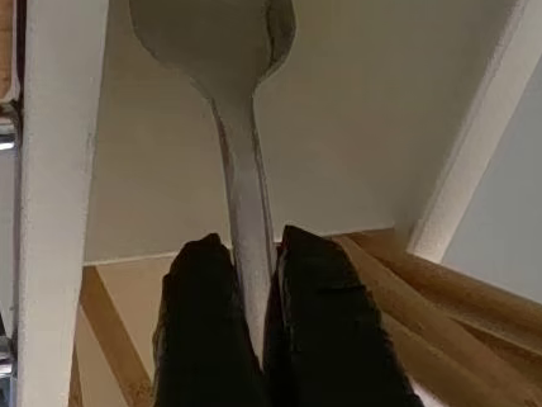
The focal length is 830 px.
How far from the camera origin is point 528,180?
232 mm

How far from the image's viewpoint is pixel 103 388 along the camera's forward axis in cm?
18.2

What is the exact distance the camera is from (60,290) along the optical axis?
5.09 inches

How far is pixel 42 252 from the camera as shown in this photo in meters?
0.123

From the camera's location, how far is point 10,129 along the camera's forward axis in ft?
0.373

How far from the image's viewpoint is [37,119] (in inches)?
4.27

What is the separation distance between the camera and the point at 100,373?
18.3 centimetres
